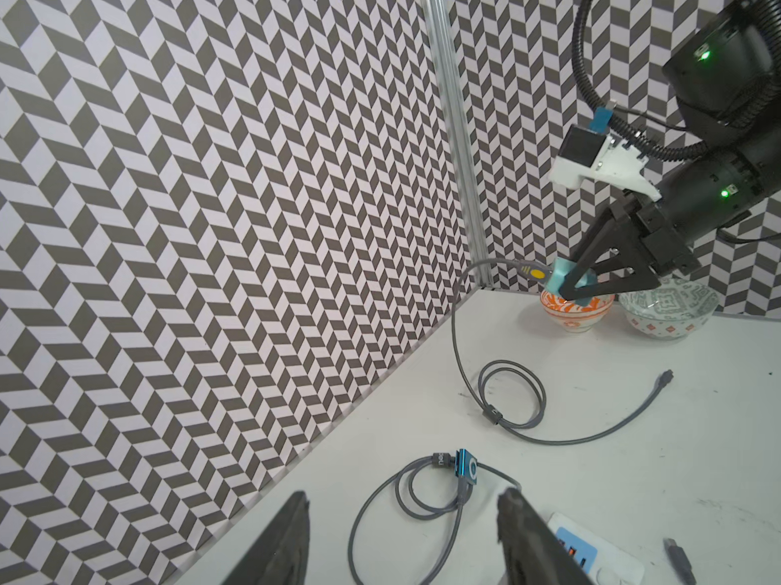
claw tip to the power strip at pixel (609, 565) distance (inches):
12.7
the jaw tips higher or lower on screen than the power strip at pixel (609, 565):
higher
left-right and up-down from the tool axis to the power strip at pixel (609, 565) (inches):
right 7.6, down 9.2
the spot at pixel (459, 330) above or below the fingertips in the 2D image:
above
